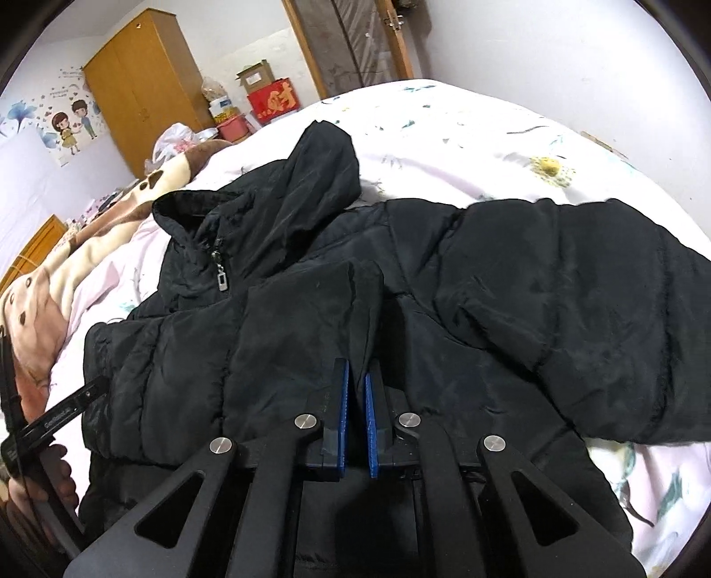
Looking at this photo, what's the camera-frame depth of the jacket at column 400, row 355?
Somewhere near 15.5cm.
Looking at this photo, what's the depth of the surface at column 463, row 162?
Somewhere near 26.2cm.
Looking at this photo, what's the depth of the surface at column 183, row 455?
Somewhere near 13.2cm.
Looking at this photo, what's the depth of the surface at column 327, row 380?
Somewhere near 14.3cm.
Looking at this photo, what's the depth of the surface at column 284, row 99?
Somewhere near 183.9cm.
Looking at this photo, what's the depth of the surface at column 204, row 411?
Somewhere near 14.5cm.
